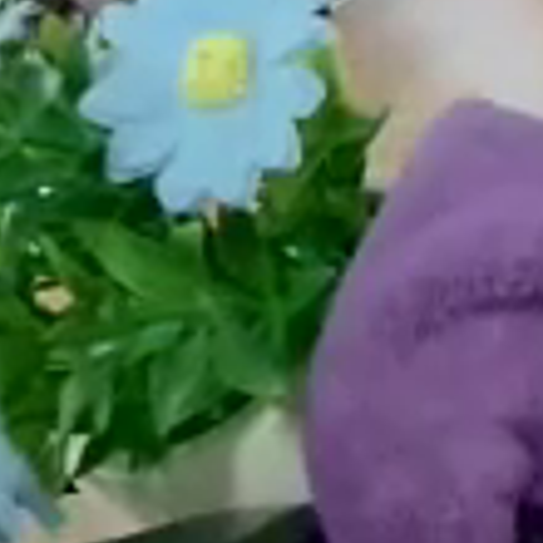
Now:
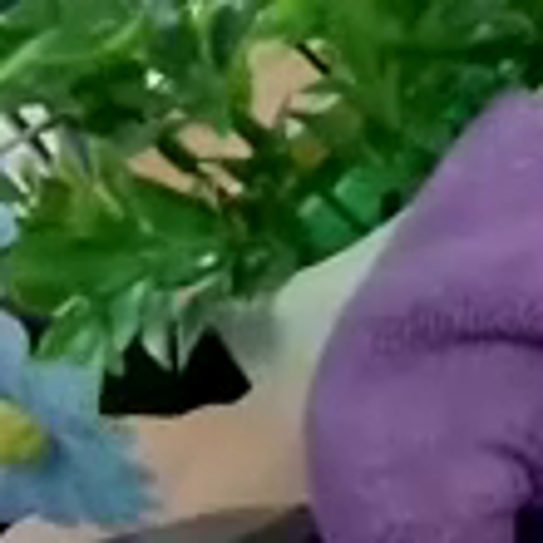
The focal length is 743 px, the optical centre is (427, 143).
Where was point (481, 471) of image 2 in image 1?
moved
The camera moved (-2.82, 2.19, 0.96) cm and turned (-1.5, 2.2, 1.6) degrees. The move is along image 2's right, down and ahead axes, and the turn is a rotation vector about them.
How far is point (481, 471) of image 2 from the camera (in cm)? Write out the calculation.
Same point in image 1: it moved, so can't triangulate
Depth ≈ 9.5 cm
